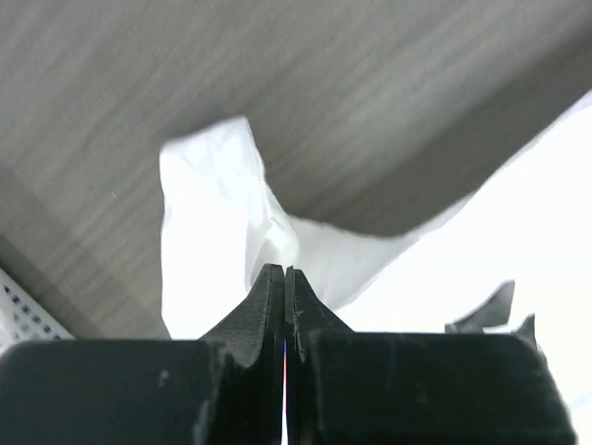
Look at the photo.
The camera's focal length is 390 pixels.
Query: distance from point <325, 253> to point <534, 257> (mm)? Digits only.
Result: 137
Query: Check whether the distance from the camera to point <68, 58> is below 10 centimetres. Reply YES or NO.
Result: NO.
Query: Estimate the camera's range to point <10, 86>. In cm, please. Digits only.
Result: 25.7
